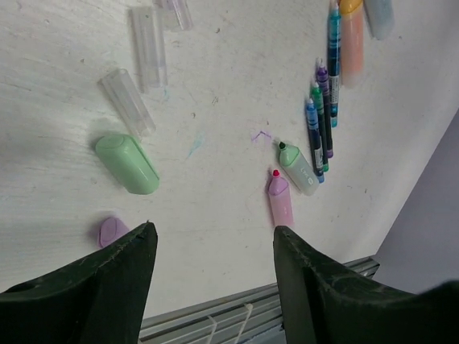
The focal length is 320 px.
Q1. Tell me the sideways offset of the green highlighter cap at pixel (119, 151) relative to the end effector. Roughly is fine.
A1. 53 mm to the left

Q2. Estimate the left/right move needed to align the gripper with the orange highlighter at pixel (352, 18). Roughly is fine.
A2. 111 mm to the right

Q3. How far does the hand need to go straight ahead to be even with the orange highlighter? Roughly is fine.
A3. 202 mm

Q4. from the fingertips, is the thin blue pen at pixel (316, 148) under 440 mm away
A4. Yes

